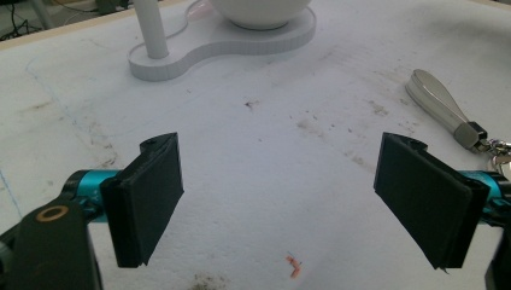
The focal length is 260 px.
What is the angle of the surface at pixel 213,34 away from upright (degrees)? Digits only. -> 90
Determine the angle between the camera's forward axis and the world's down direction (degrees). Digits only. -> 43
